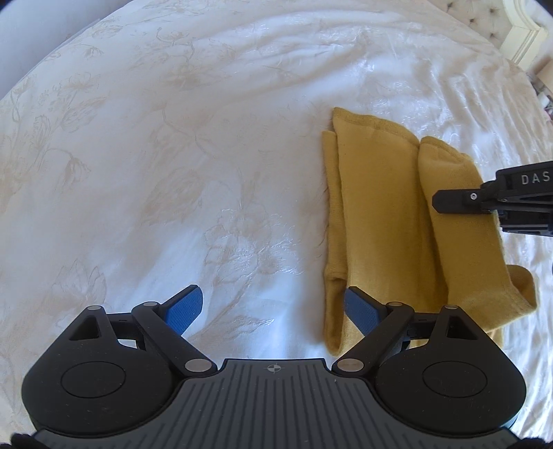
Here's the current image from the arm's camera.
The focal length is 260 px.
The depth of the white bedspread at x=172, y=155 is 0.217 metres.
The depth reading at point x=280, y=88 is 0.274 metres.
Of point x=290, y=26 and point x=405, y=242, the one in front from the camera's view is point x=405, y=242.
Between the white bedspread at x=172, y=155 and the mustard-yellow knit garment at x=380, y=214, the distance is 0.198 metres.
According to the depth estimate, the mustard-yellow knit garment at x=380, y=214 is 0.220 metres from the camera.
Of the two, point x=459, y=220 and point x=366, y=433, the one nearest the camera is point x=366, y=433.
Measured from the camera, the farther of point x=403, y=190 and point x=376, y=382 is point x=403, y=190.
